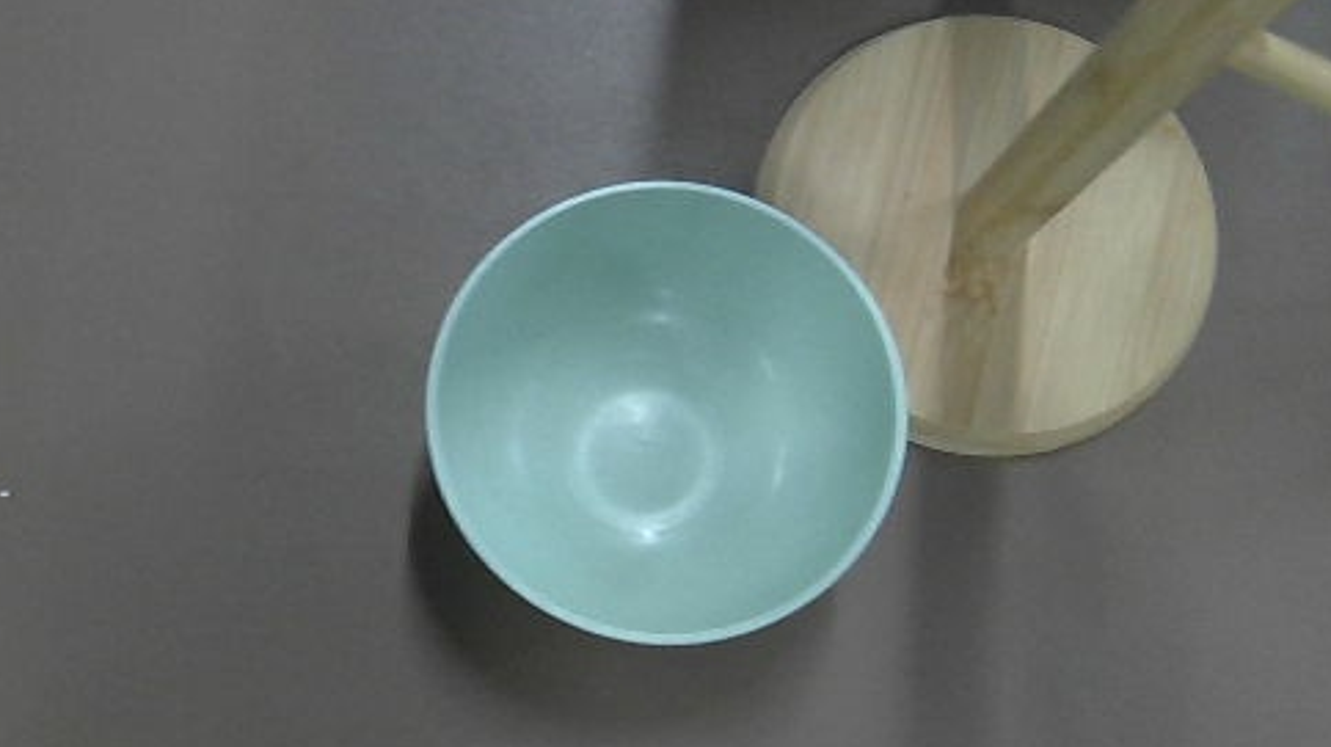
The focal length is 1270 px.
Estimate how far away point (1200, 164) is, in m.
0.417
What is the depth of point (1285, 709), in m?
0.394
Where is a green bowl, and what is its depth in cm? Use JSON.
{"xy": [665, 401], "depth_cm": 40.0}
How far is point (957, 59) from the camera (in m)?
0.423
